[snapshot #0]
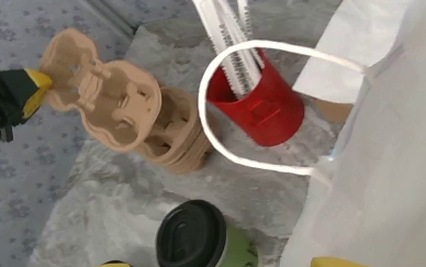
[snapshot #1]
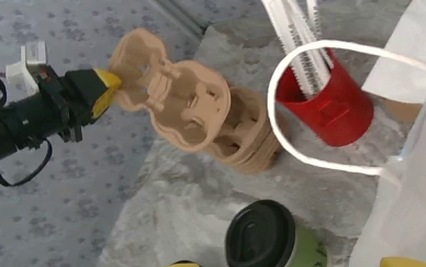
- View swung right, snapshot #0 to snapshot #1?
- no
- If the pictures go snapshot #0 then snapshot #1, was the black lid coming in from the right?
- no
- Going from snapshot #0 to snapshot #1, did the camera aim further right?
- no
